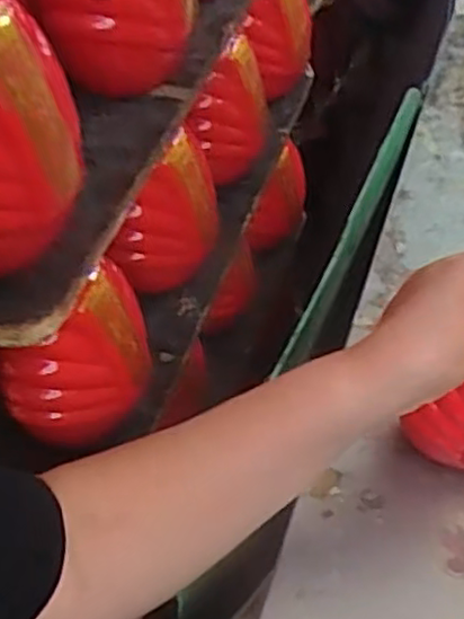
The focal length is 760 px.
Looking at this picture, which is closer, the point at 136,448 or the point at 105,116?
the point at 136,448

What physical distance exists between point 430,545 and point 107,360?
261 millimetres

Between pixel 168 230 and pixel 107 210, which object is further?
pixel 168 230

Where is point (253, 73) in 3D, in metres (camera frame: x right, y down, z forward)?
(0.022, -0.207, 0.737)

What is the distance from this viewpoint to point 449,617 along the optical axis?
0.47 metres

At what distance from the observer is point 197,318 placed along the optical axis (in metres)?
0.66

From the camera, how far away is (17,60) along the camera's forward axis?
37.9 cm

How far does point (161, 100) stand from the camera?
542mm

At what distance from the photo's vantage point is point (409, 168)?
2.722 ft

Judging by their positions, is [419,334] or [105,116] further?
[105,116]

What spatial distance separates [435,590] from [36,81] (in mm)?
385

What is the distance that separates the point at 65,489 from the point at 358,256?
0.45 metres

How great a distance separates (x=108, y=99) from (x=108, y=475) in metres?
0.25

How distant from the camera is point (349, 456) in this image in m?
0.56

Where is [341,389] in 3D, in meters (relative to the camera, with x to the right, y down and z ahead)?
(0.062, 0.045, 0.422)

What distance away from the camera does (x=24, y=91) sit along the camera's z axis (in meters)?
0.38

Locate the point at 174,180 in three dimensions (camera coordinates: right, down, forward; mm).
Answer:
(-43, -94, 614)

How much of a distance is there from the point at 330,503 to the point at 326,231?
18.48 inches

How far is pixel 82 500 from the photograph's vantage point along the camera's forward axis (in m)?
0.41

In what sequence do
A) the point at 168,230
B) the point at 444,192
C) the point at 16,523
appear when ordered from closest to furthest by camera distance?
1. the point at 16,523
2. the point at 168,230
3. the point at 444,192

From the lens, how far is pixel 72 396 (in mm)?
511

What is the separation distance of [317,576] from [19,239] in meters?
0.28

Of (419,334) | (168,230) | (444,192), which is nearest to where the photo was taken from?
(419,334)
